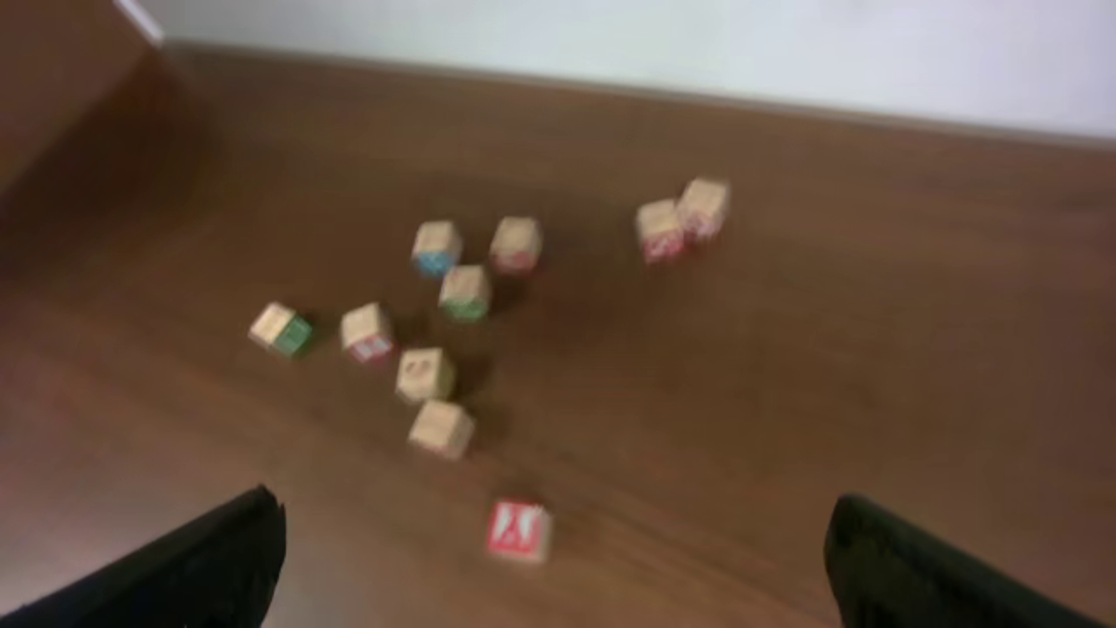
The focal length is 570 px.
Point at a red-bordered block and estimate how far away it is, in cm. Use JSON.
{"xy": [517, 529], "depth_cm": 35.1}
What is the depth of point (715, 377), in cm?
40.4
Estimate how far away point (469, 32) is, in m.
0.612
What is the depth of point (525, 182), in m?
0.545
